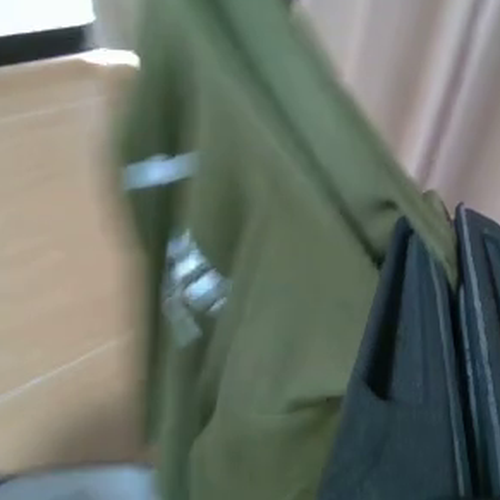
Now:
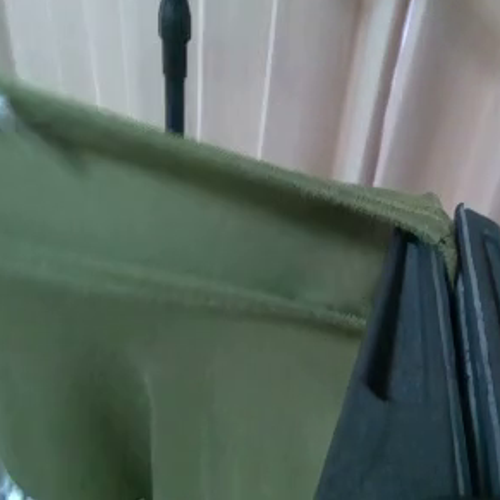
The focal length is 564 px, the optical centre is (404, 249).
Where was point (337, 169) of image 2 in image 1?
[425, 80]
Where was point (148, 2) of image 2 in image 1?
out of view
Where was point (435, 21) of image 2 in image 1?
out of view
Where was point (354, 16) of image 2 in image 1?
out of view
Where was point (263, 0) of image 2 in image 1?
out of view
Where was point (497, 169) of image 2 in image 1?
out of view
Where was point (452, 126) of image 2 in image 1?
out of view
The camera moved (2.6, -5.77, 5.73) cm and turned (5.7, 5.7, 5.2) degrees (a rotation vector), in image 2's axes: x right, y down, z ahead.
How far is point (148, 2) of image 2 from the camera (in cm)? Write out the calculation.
Same point in image 1: out of view, so can't triangulate
Depth ~ 90.8 cm
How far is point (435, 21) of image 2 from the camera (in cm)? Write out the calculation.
Same point in image 1: out of view, so can't triangulate
Depth ~ 71.3 cm
